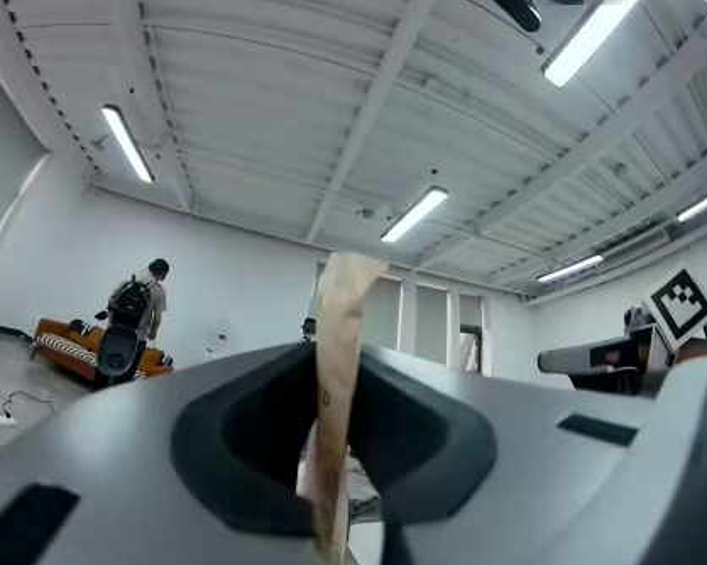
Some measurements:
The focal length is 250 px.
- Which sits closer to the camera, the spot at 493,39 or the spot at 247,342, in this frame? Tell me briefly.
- Should be the spot at 493,39.
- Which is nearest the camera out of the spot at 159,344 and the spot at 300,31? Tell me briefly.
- The spot at 300,31.
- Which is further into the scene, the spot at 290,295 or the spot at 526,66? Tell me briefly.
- the spot at 290,295
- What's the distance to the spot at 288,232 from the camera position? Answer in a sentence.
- That's 3.65 m.
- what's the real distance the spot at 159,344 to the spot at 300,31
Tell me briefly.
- Approximately 3.76 m.
